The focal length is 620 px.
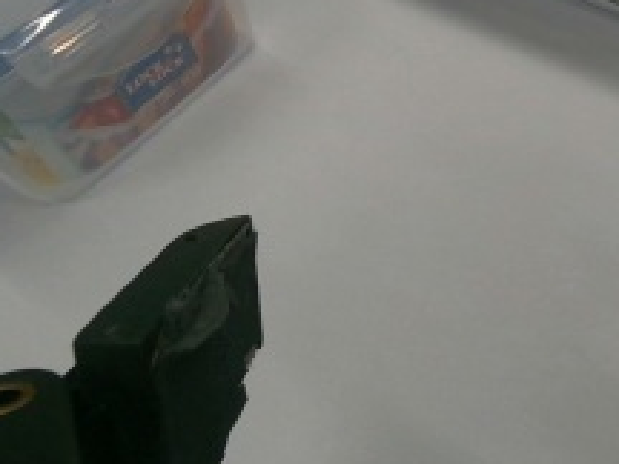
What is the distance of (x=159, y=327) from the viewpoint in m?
0.074

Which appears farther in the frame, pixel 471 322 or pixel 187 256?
pixel 471 322

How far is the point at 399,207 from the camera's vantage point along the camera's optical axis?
0.222 m

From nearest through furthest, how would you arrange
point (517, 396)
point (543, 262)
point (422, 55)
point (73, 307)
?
point (517, 396) < point (543, 262) < point (73, 307) < point (422, 55)

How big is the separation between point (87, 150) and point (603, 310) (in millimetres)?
192

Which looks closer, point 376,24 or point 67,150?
point 67,150

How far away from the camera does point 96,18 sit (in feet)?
0.718

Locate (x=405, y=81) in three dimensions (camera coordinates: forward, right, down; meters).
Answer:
(0.256, 0.040, -0.063)

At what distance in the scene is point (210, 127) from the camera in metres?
0.263

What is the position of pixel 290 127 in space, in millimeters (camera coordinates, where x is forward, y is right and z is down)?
(254, -6, -42)

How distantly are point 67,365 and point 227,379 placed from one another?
14.7 cm

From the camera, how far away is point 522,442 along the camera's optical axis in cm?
17.0

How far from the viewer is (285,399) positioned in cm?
19.3

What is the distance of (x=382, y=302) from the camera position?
20.3cm

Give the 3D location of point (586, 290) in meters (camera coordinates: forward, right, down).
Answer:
(0.189, 0.089, 0.019)

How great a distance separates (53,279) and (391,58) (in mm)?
156

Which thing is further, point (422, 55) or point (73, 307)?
point (422, 55)

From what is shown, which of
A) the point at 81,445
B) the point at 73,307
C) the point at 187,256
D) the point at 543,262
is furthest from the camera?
the point at 73,307

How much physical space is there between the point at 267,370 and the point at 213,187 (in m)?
0.079

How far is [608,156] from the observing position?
214 millimetres

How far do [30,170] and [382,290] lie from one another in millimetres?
134

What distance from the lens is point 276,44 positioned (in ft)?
0.932

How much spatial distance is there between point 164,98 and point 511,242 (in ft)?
0.488
